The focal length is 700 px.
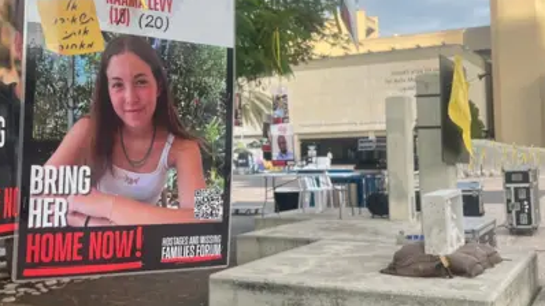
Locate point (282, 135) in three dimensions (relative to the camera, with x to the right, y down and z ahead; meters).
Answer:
(0.30, -0.50, 20.40)

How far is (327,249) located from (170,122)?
12.1ft

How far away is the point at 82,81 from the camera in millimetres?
4263

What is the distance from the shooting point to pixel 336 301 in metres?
5.66

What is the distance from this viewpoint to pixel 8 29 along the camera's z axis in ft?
14.2

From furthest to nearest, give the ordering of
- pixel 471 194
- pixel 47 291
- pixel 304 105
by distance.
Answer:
pixel 304 105 > pixel 471 194 > pixel 47 291

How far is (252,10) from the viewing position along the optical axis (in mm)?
9631

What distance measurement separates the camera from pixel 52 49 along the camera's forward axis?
4.07 m

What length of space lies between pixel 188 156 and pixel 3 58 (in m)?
1.36

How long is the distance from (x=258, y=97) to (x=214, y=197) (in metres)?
21.3

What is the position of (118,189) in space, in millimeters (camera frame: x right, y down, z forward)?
(-990, 233, 4462)

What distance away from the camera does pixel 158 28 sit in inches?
174

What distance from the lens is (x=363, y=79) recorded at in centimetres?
7445

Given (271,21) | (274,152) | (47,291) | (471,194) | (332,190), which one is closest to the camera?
(47,291)

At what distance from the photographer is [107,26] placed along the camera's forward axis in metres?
4.20

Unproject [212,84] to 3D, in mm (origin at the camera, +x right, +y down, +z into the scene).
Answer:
(-415, -482, 4823)

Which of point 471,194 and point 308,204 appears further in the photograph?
point 308,204

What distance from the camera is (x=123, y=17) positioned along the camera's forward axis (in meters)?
4.24

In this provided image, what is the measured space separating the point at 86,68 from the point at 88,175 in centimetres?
67

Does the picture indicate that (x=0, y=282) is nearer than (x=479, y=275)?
No

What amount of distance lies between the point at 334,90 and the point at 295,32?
64960 millimetres

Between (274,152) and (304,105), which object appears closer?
(274,152)

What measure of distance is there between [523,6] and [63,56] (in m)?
76.4
